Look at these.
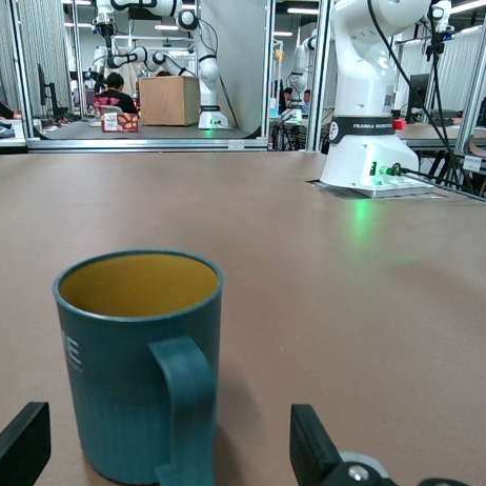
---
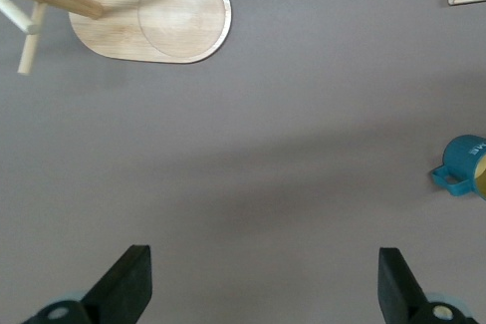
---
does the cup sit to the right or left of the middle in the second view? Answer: Right
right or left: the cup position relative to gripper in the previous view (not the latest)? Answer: Left
